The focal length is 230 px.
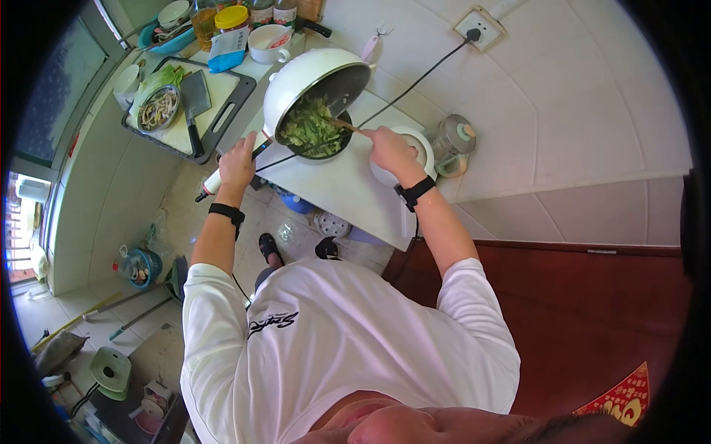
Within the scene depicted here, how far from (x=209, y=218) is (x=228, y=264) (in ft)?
0.313

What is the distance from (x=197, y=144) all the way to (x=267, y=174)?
248 millimetres

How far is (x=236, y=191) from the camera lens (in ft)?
1.376

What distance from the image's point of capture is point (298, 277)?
39.4 centimetres

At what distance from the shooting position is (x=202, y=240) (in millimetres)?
341

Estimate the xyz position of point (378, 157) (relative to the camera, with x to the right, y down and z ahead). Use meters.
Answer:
(0.054, -0.139, 0.443)

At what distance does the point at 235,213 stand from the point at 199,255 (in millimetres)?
123

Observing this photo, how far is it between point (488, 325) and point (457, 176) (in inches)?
22.17

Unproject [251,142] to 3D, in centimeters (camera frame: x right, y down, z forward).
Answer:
(-21.9, -18.2, 43.9)

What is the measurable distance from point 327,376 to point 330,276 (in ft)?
0.662

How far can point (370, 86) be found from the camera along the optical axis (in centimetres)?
70.1

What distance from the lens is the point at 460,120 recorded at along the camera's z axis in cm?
63.8

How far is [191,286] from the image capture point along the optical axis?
28.6 cm

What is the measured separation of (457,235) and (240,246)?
1.248 m

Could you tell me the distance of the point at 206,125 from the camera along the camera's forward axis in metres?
0.463

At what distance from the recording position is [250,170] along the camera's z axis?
462 mm

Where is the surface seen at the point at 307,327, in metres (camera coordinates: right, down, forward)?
(-0.056, 0.127, 0.263)

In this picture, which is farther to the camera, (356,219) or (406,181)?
(356,219)

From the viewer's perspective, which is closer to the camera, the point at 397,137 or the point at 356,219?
the point at 397,137

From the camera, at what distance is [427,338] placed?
0.832 ft
